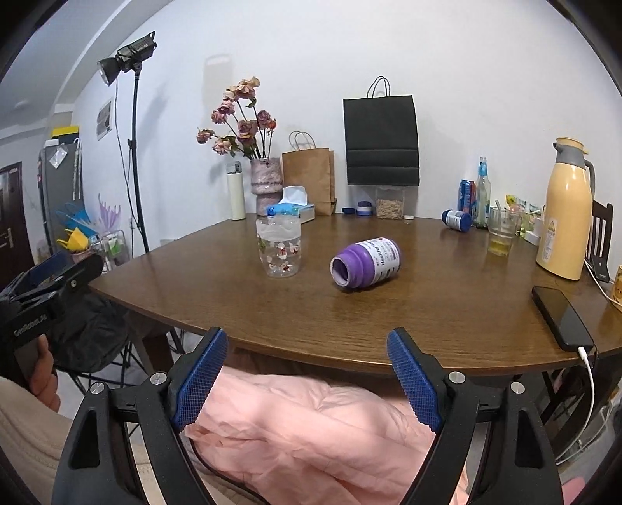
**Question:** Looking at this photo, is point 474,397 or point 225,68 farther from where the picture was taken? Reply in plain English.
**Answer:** Point 225,68, I'd say.

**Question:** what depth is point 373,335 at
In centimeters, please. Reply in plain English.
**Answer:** I'd say 23.8cm.

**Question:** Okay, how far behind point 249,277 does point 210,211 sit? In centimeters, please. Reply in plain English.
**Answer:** That's about 79.6cm.

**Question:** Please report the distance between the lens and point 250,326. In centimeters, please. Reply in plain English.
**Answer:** 26.3cm, roughly.

